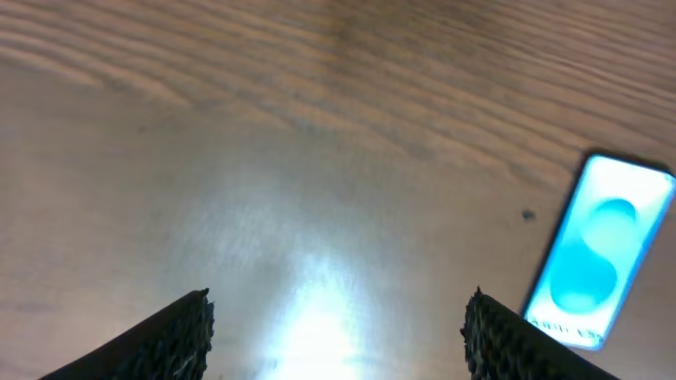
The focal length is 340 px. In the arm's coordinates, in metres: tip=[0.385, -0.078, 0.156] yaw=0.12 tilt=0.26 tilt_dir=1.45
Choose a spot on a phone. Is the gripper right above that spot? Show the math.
Phone: at (620, 195)
Going straight down, the gripper lands at: (325, 189)
Error right in the image ≈ 0.228 m
Error up in the image ≈ -0.002 m
Image right, in the arm's axes = (cos(yaw), sin(yaw)) = (cos(0.12), sin(0.12)) = (0.993, 0.120)
Image up, in the arm's axes = (-sin(yaw), cos(yaw)) = (-0.120, 0.993)
Move = error right × image right + error up × image up = 0.228 × (0.993, 0.120) + (-0.002) × (-0.120, 0.993) = (0.227, 0.025) m
New position = tip + move = (0.385, -0.078) + (0.227, 0.025) = (0.612, -0.053) m
Length of the move = √(0.227² + 0.025²) = 0.228 m
Lined up (within 0.02 m)? 0.228 ≥ 0.02, so no
